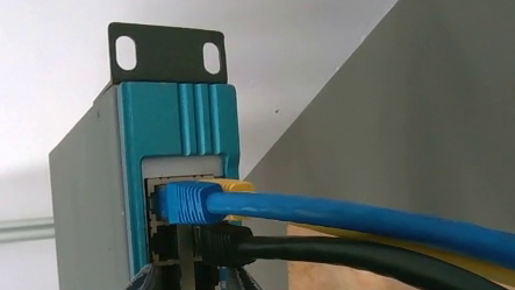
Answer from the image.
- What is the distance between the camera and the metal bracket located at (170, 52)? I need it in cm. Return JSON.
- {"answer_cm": 16.0}
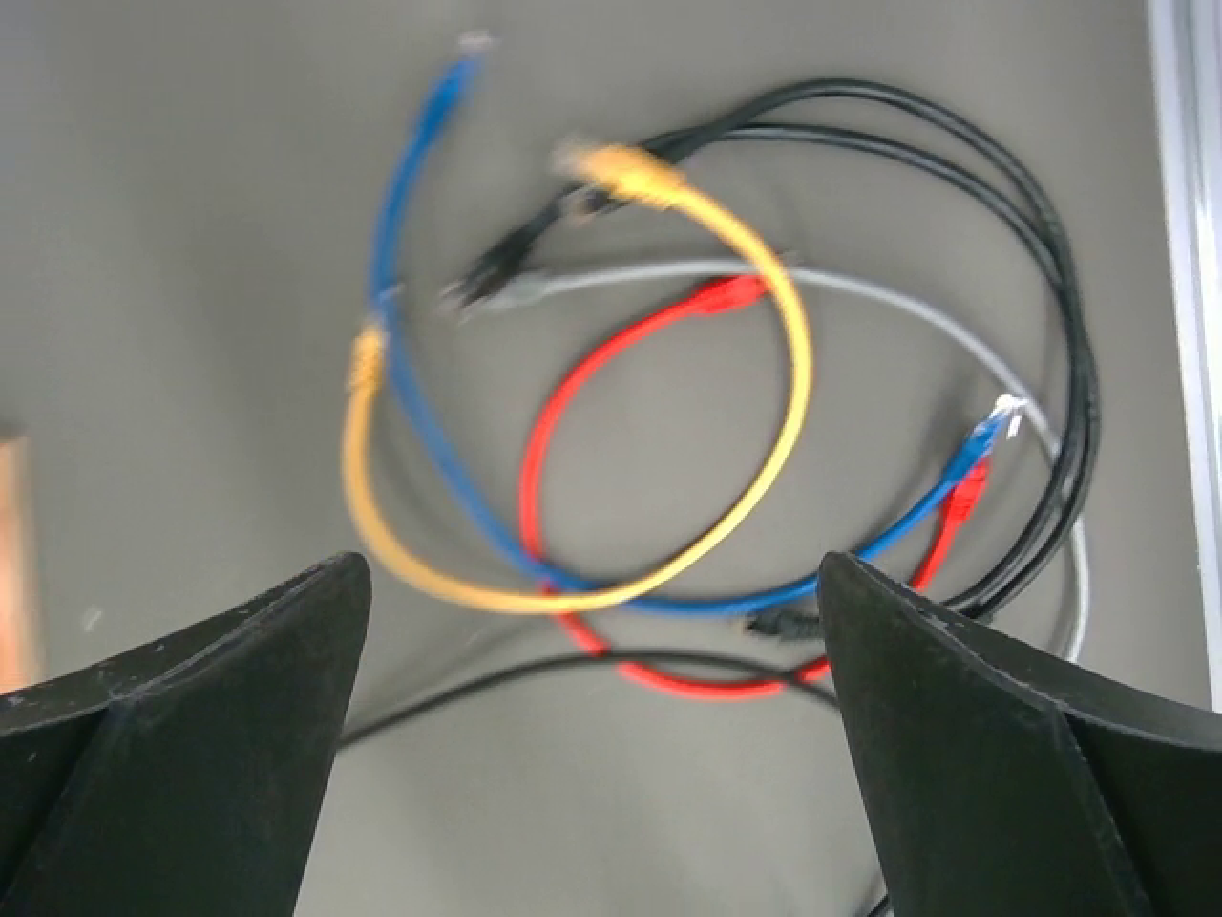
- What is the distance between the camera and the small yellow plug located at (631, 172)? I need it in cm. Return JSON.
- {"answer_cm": 28.9}
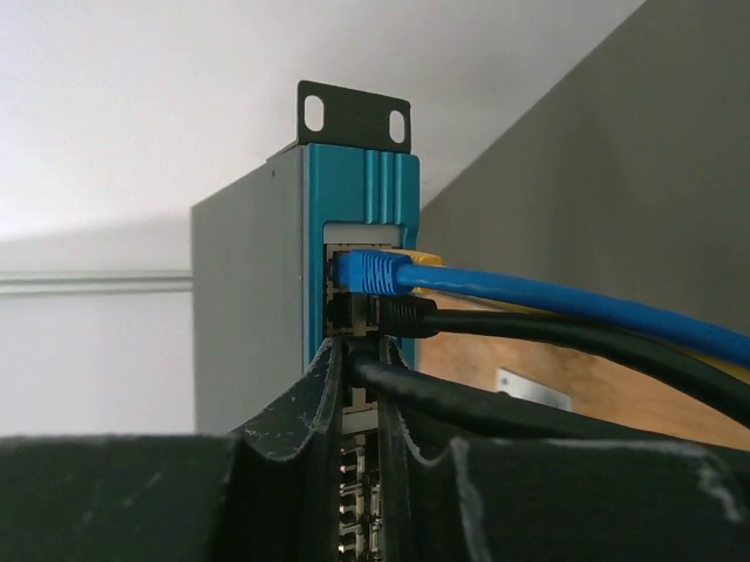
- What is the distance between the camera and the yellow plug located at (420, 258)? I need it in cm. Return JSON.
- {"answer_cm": 12.9}
